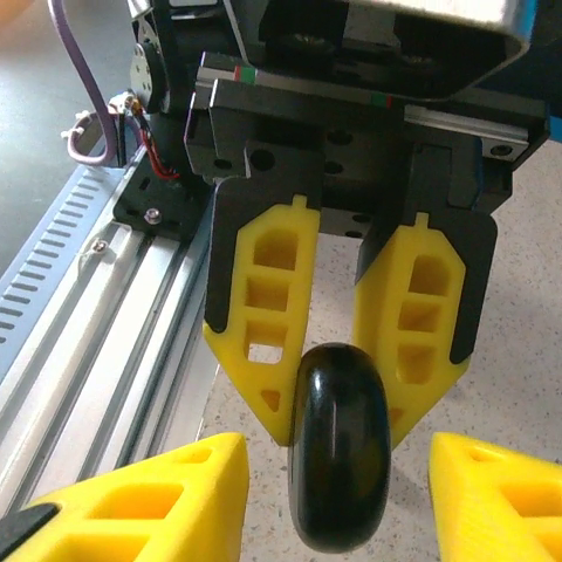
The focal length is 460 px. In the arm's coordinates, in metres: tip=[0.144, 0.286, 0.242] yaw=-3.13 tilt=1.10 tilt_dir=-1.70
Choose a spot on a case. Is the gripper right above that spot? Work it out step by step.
Case: at (341, 458)
Spot straight below the gripper: (338, 456)
Error right in the image: about 0.000 m
Error up in the image: about 0.000 m
Image right, in the arm's axes = (cos(yaw), sin(yaw)) = (cos(-3.13), sin(-3.13)) = (-1.000, -0.012)
Image up, in the arm's axes = (-sin(yaw), cos(yaw)) = (0.012, -1.000)
Move = error right * image right + error up * image up = 0.000 * (-1.000, -0.012) + 0.000 * (0.012, -1.000) = (0.000, 0.000) m
Goal = tip + move = (0.144, 0.286) + (0.000, 0.000) = (0.144, 0.286) m
Distance to move = sqrt(0.000^2 + 0.000^2) = 0.000 m
Lined up (within 0.02 m)? 0.000 < 0.02, so yes
